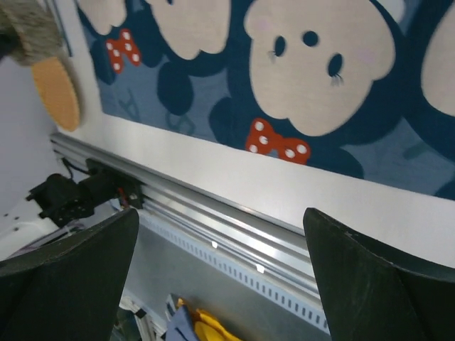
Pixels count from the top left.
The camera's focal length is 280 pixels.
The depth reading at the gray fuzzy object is 284 mm.
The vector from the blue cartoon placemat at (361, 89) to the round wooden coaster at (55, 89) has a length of 607 mm.
